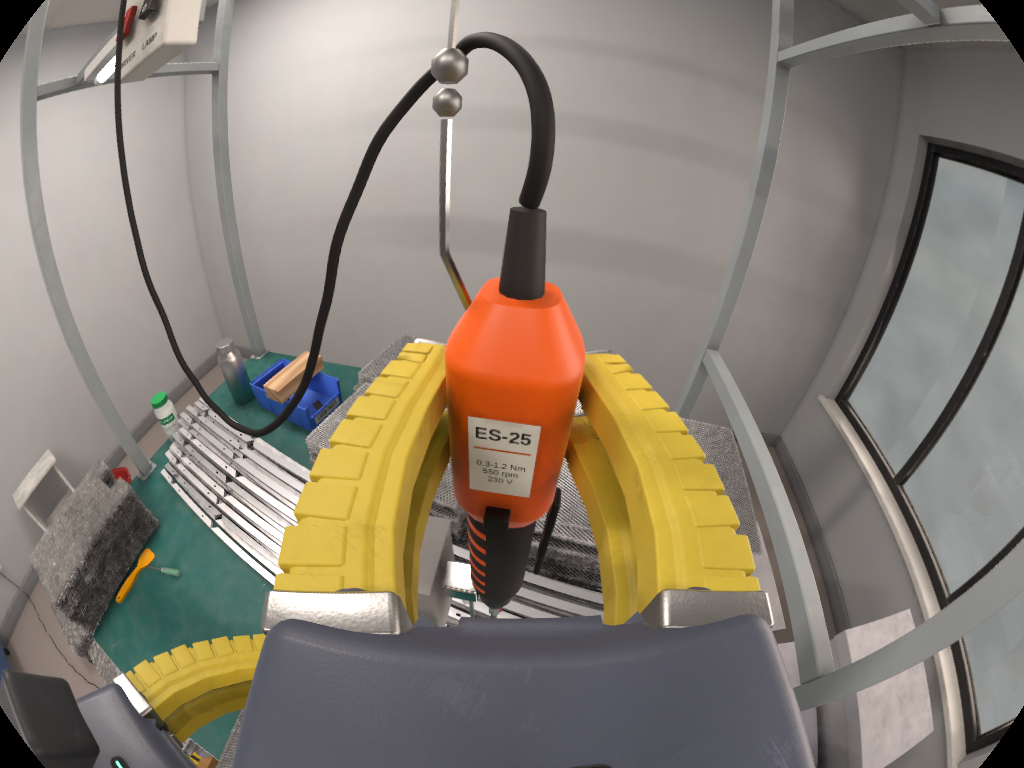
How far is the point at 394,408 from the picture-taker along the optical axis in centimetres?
9.8

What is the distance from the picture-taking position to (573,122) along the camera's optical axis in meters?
1.294

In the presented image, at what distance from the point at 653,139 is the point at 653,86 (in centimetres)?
25.7

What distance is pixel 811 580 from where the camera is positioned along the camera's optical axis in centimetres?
34.9

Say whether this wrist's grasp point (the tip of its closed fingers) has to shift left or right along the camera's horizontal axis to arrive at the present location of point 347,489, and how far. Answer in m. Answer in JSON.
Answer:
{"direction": "left", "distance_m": 0.035}

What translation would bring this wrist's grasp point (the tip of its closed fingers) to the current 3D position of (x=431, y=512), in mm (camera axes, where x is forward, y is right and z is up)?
(491, -150, -232)

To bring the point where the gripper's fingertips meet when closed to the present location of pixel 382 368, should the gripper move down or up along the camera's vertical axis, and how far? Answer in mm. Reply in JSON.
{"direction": "up", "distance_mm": 48}

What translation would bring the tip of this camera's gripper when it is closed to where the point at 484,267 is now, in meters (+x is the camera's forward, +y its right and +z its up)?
(1.633, -0.139, 0.596)

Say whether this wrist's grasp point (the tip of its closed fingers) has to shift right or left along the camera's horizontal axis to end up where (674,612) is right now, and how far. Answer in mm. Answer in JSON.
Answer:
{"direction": "right", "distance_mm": 28}

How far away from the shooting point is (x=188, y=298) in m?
1.924

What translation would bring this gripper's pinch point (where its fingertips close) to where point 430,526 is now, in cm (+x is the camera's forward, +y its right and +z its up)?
(8.9, -5.6, -9.2)

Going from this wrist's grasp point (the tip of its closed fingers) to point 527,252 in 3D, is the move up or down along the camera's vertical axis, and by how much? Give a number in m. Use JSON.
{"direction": "up", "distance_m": 0.042}

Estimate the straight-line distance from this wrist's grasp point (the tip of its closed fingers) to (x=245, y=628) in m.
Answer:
0.761

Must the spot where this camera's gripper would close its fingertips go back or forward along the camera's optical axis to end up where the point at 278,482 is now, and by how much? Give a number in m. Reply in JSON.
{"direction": "forward", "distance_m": 0.494}

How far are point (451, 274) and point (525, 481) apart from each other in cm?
7.3

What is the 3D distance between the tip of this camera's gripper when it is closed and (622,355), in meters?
1.905

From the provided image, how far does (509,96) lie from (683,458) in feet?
5.714

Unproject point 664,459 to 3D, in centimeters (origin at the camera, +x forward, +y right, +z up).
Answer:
(8.8, 4.0, -2.0)

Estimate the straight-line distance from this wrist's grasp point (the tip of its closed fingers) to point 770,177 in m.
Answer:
0.869

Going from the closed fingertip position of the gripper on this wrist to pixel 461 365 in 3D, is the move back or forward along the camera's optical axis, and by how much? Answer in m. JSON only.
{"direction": "back", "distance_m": 0.044}
